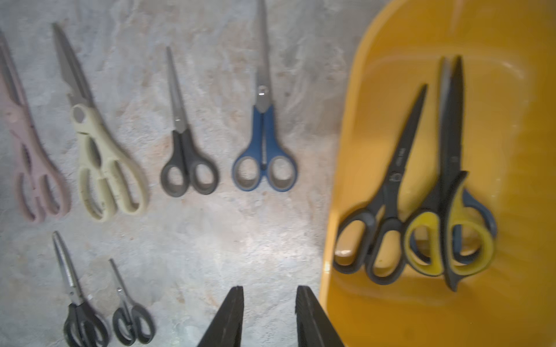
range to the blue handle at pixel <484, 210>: 0.175 m
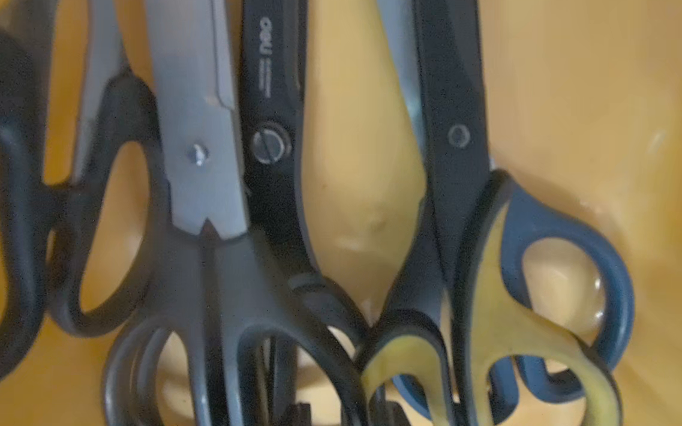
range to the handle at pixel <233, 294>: 0.094 m
